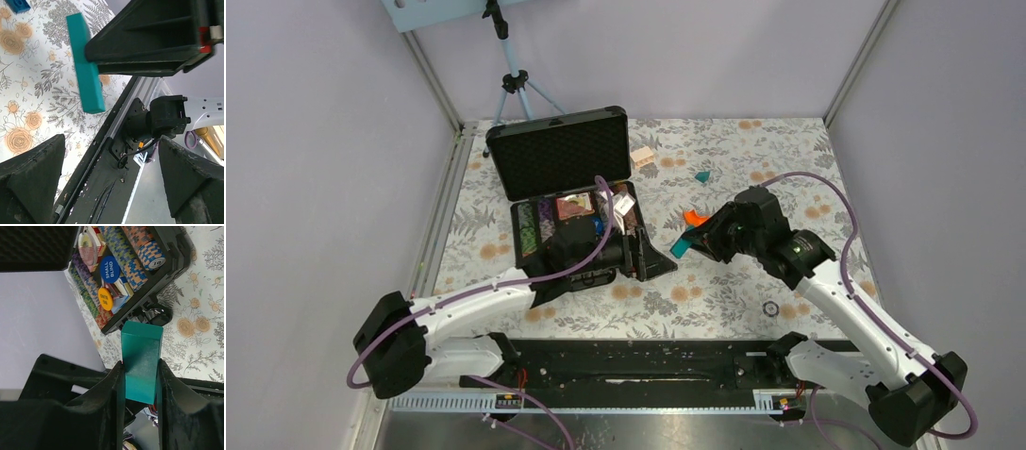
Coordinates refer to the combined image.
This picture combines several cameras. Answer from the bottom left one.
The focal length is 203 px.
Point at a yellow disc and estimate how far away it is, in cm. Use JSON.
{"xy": [104, 299], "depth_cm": 42.0}
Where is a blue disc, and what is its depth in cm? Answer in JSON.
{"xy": [109, 269], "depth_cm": 37.3}
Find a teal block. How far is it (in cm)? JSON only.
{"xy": [141, 361], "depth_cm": 13.9}
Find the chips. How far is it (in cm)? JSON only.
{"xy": [123, 253], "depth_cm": 33.1}
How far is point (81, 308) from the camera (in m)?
0.729
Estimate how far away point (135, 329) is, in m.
0.129
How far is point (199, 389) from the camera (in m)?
0.427
